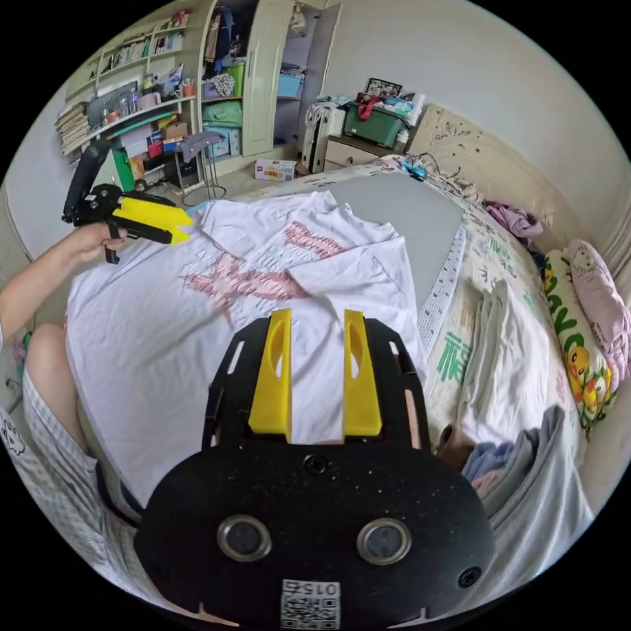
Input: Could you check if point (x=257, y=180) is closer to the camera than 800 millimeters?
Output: no
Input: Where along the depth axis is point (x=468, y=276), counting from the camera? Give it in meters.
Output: 0.522 meters or so.
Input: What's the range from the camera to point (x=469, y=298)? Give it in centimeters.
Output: 46.3 centimeters or so.
